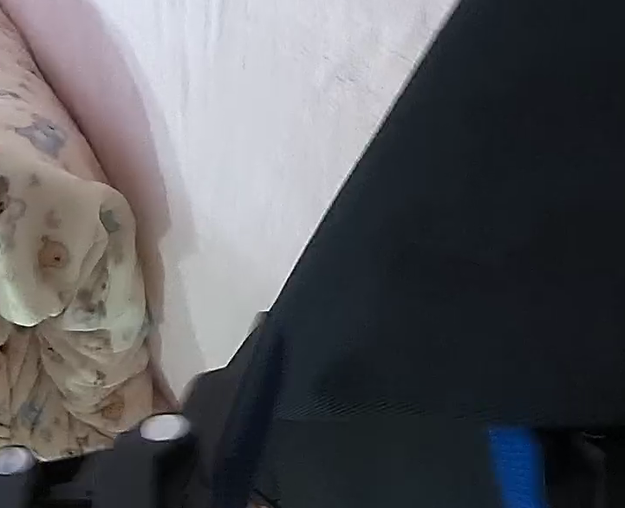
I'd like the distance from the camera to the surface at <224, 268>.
From the viewpoint of this photo, the surface at <224, 268> is 0.271 m away.
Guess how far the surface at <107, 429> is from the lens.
The depth of the surface at <107, 429> is 0.494 m.
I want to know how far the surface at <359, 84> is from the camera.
The photo places the surface at <359, 84> at a depth of 0.141 m.
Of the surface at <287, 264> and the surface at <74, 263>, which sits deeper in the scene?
Between the surface at <287, 264> and the surface at <74, 263>, the one lying at greater depth is the surface at <74, 263>.
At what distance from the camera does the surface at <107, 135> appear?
Relative to the camera, the surface at <107, 135> sits at a depth of 0.321 m.
